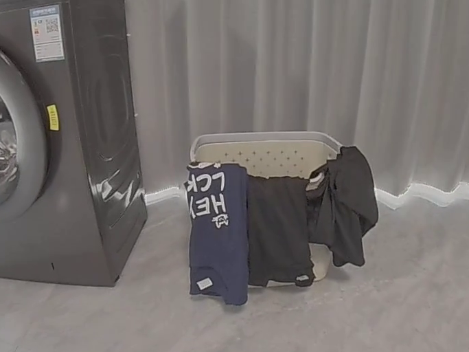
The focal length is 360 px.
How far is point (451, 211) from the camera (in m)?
1.300
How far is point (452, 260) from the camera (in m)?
1.029
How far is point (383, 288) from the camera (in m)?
0.932
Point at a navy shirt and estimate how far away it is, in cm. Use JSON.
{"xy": [215, 187], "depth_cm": 76.1}
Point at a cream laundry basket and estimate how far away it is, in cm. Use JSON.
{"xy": [269, 154], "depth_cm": 102.8}
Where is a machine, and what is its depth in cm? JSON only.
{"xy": [4, 59], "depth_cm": 62.7}
